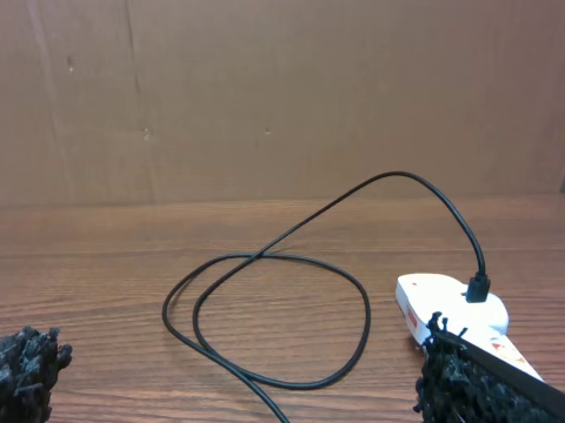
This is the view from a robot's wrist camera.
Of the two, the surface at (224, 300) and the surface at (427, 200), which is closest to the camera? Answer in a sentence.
Comparing the surface at (224, 300) with the surface at (427, 200), the nearer to the camera is the surface at (224, 300).
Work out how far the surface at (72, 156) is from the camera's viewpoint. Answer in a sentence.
The range from the camera to the surface at (72, 156) is 59.5cm.
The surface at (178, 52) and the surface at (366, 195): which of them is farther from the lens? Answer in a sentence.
Depth comparison of the surface at (178, 52) and the surface at (366, 195): the farther is the surface at (366, 195).
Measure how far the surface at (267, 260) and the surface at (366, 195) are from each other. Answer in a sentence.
The direct distance between the surface at (267, 260) and the surface at (366, 195) works out to 24.9cm.
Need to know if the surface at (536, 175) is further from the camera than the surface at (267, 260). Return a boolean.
true
